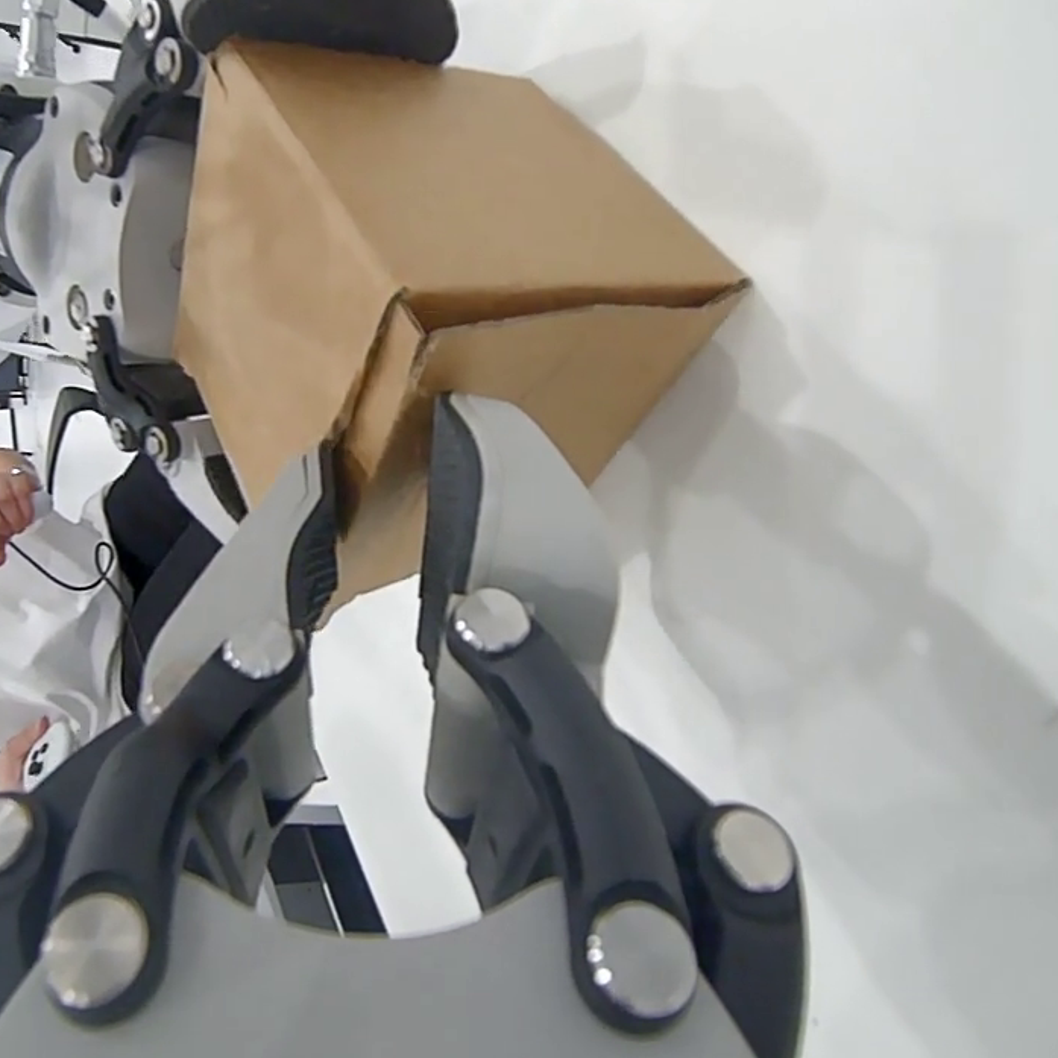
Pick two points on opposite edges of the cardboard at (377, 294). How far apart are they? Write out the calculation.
Actual size: about 10.9 cm
Edge pixels: (226, 455), (557, 105)
Apparent size = sqrt((557 - 226)^2 + (455 - 105)^2) = 482 px
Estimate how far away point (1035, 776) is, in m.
0.10
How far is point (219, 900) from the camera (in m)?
0.06
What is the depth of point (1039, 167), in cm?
9.5
